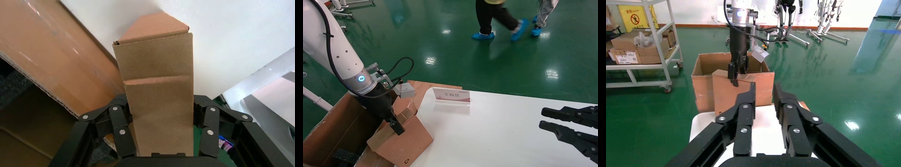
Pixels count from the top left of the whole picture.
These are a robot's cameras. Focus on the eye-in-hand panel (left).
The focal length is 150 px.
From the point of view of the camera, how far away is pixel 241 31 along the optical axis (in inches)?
7.81

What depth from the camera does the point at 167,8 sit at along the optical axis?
183 mm
